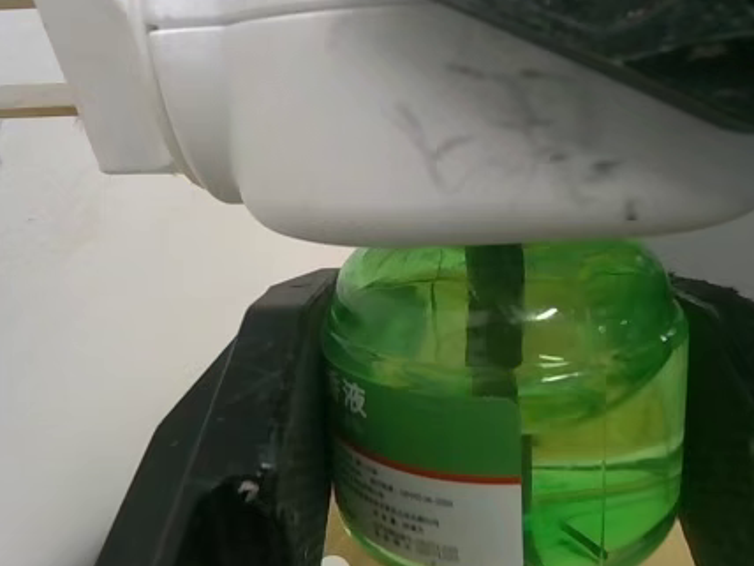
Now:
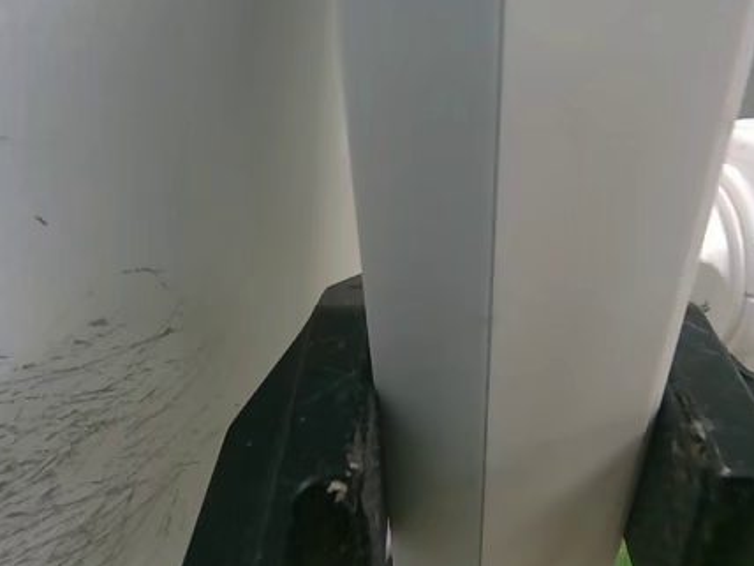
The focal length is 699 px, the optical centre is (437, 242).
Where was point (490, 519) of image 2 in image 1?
out of view
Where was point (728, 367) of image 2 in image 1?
on the gripper
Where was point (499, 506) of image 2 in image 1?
out of view
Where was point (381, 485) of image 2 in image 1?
on the gripper
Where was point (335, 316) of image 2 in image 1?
on the gripper
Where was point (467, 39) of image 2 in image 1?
out of view
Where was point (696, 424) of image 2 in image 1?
on the gripper
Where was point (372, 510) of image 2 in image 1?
on the gripper
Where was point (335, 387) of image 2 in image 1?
on the gripper
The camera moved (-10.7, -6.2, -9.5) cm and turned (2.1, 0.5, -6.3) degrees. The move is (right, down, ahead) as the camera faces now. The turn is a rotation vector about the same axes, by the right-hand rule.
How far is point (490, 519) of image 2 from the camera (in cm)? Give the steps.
In image 1: out of view, so can't triangulate
Estimated depth ≈ 7.0 cm
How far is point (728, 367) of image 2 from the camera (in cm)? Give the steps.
In image 1: it moves with the camera, so can't triangulate
Estimated depth ≈ 6.9 cm
